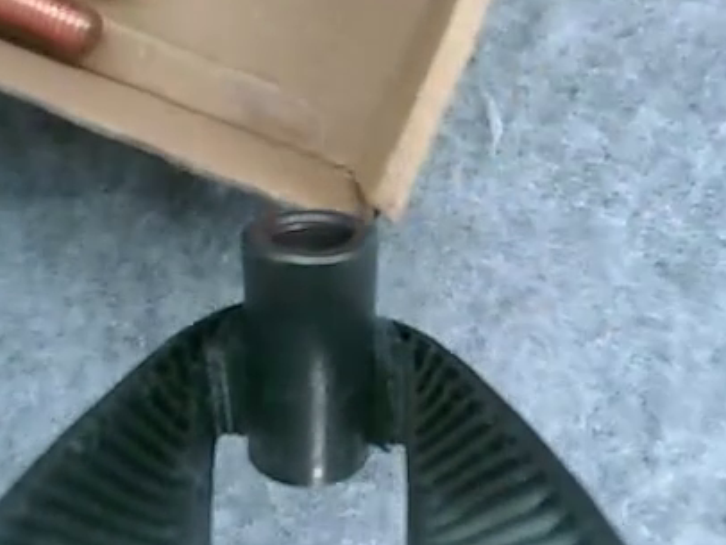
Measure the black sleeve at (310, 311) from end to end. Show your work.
Physical span ≈ 3.9 cm
Endpoints: (310, 211), (310, 485)
Apparent span = 485 − 211 = 274 px
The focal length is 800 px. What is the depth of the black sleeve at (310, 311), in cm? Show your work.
Distance = focal length × physical span / apparent span = 800 × 3.9 / 274 = 11.4 cm
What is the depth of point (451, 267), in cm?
16.6
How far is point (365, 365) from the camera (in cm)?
11.2
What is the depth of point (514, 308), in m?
0.167
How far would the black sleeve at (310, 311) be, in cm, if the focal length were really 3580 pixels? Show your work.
Distance = focal length × physical span / apparent span = 3580 × 3.9 / 274 = 51.0 cm
